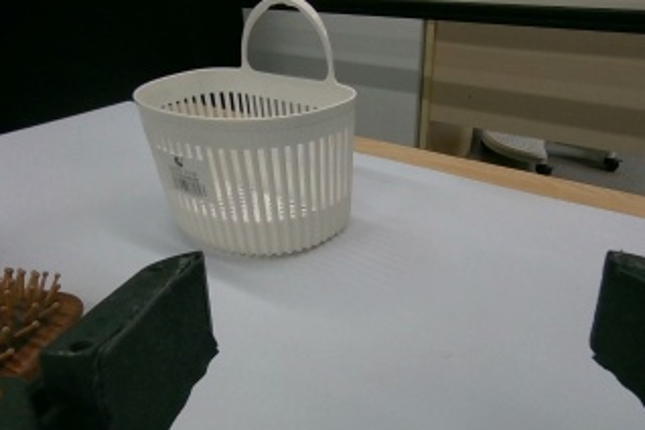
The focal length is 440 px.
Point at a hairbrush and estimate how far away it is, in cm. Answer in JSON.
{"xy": [3, 309], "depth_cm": 22.7}
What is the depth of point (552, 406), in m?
0.20
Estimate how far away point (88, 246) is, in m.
0.32
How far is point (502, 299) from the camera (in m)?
0.27
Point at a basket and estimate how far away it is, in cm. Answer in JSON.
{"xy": [248, 126], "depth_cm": 25.0}
